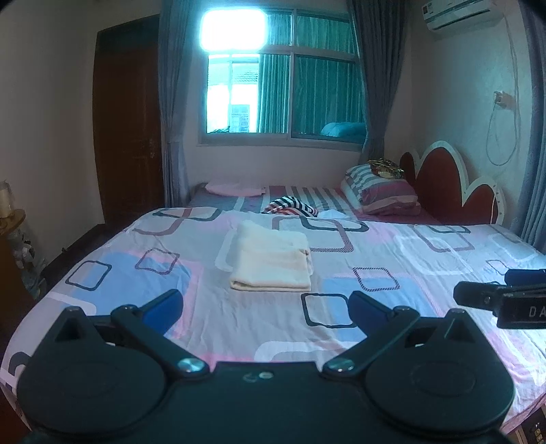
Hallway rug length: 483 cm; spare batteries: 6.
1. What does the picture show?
A bedroom seen from behind a black gripper, with a folded cream cloth lying on a patterned bed sheet in front of a curtained window.
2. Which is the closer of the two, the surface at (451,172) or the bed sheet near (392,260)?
The bed sheet near (392,260)
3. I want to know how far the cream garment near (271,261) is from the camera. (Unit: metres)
0.59 meters
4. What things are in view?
A bed with a patterned sheet, a folded cream cloth, pillows, a headboard, a window, curtains, a door, an air conditioner and a black gripper.
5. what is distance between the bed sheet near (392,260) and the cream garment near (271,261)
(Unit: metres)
0.37 meters
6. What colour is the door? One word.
Brown
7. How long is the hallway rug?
The hallway rug is 483 cm long.
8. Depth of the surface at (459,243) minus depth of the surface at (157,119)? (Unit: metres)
-1.29 meters
